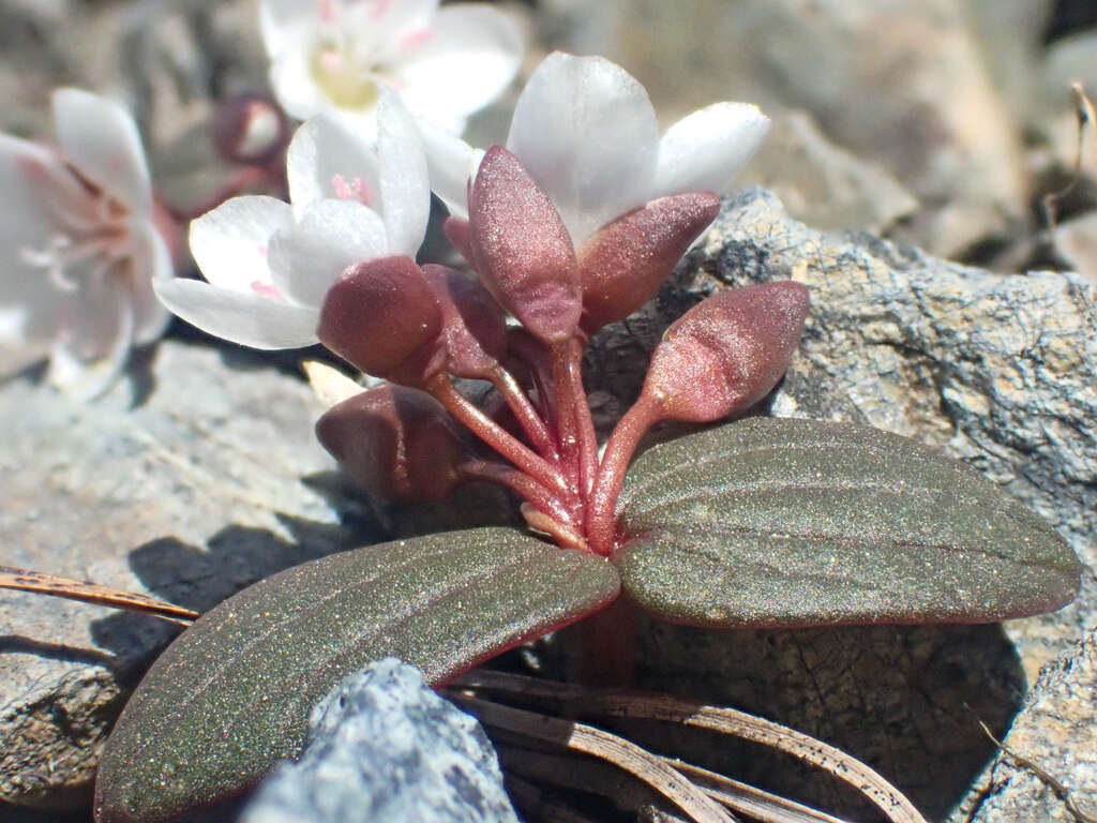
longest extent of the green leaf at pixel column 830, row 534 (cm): 1.6
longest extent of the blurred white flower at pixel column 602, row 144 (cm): 1.3
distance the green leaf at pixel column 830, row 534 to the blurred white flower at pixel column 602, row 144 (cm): 1.7
